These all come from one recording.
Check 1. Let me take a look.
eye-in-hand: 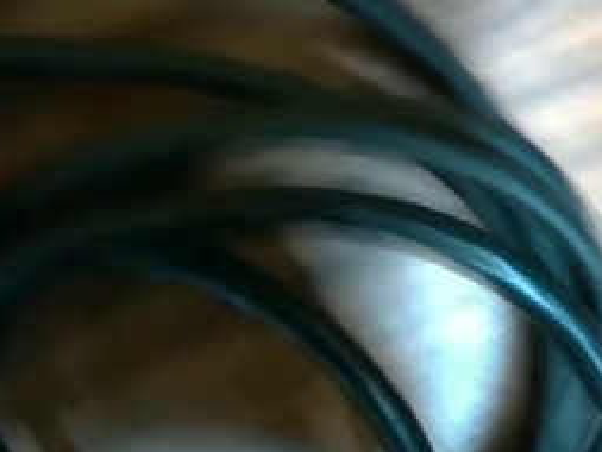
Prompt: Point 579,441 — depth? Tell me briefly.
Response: Approximately 96 mm.

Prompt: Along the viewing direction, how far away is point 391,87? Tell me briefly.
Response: Roughly 85 mm from the viewpoint.

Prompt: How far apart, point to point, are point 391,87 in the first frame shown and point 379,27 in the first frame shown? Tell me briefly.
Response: About 7 mm.

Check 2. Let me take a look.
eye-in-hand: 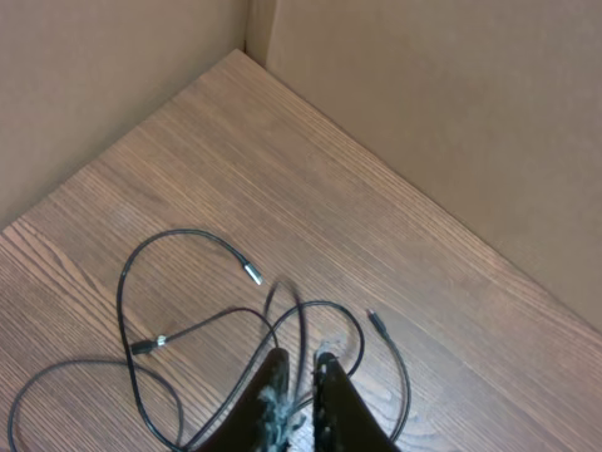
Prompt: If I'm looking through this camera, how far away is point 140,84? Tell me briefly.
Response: Roughly 504 mm.

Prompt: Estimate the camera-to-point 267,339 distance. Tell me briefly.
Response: Point 267,339 sits about 480 mm away.

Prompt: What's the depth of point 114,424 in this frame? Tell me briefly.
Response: Close to 422 mm.

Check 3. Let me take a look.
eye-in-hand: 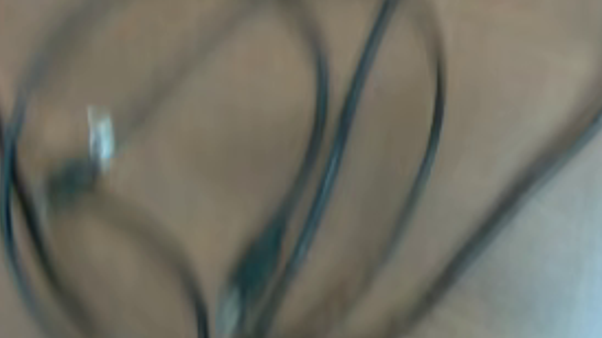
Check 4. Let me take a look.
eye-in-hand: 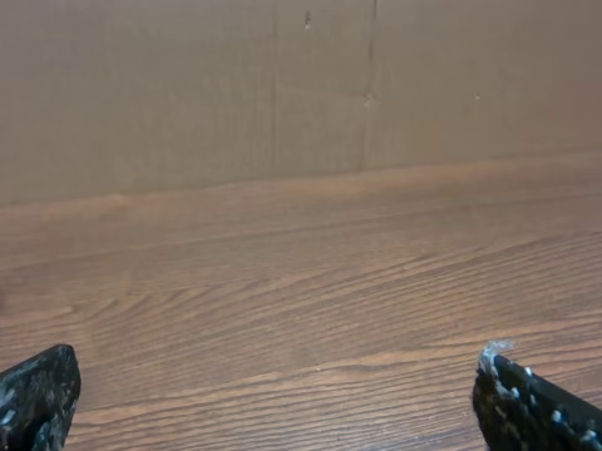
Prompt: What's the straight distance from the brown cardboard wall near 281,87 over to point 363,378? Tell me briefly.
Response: That's roughly 425 mm.

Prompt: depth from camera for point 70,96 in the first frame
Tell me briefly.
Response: 83 mm or so.

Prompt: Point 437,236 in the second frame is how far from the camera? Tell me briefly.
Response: Around 575 mm.

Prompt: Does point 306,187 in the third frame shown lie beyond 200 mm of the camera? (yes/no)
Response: Yes.

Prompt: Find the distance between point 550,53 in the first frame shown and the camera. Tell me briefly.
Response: Roughly 85 mm.

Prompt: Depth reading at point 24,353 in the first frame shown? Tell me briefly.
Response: Point 24,353 in the first frame shown sits about 90 mm away.

